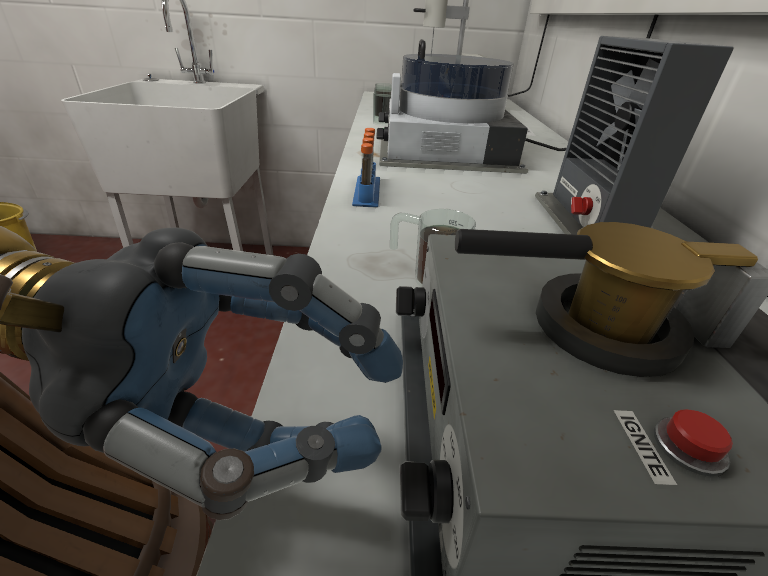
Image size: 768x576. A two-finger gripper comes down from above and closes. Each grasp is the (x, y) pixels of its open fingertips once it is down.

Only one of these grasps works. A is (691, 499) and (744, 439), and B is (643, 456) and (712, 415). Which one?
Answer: B

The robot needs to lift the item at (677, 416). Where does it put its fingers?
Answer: [[643, 414], [746, 482]]

